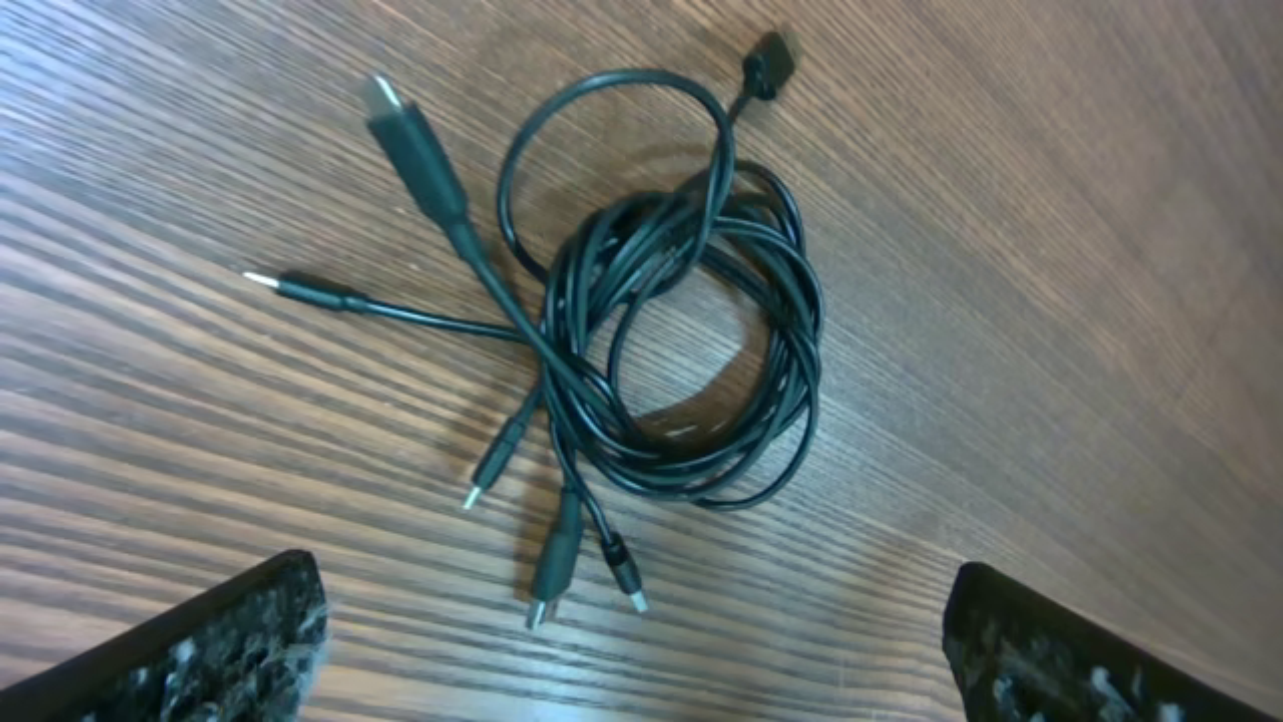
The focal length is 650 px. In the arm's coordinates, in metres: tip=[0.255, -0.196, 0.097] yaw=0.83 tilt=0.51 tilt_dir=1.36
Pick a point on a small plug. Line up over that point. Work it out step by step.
Small plug: at (554, 568)
Going straight down, the gripper lands at: (476, 405)
Gap right in the image ≈ 0.021 m
Gap up in the image ≈ -0.054 m
Image right, in the arm's axes = (cos(yaw), sin(yaw)) = (cos(0.83), sin(0.83)) = (0.675, 0.738)
Image up, in the arm's axes = (-sin(yaw), cos(yaw)) = (-0.738, 0.675)
Move = gap right * image right + gap up * image up = 0.021 * (0.675, 0.738) + (-0.054) * (-0.738, 0.675) = (0.054, -0.021) m
Goal = tip + move = (0.255, -0.196) + (0.054, -0.021) = (0.309, -0.217) m
Length of the move = sqrt(0.054^2 + (-0.021)^2) = 0.058 m
Lined up before moving (within 0.02 m)? 0.058 >= 0.02, so no
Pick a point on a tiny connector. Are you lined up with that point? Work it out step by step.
Tiny connector: at (772, 57)
Going straight down, the gripper lands at: (476, 405)
Gap right in the image ≈ 0.091 m
Gap up in the image ≈ 0.104 m
Image right, in the arm's axes = (cos(yaw), sin(yaw)) = (cos(0.83), sin(0.83)) = (0.675, 0.738)
Image up, in the arm's axes = (-sin(yaw), cos(yaw)) = (-0.738, 0.675)
Move = gap right * image right + gap up * image up = 0.091 * (0.675, 0.738) + 0.104 * (-0.738, 0.675) = (-0.015, 0.137) m
Goal = tip + move = (0.255, -0.196) + (-0.015, 0.137) = (0.240, -0.059) m
Length of the move = sqrt((-0.015)^2 + 0.137^2) = 0.138 m
Lined up (within 0.02 m)? 0.138 >= 0.02, so no
